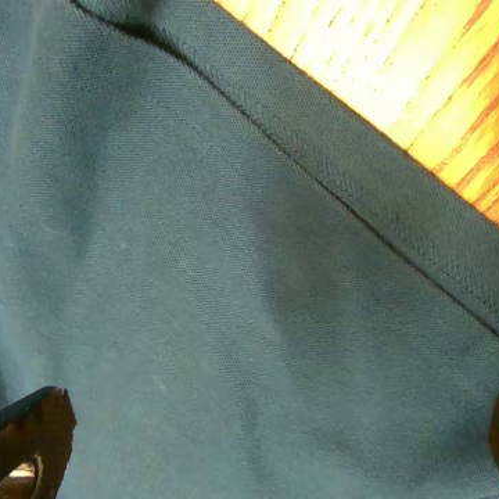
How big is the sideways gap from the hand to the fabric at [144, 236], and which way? 5.7 centimeters to the left
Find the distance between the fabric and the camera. 18.5 centimeters
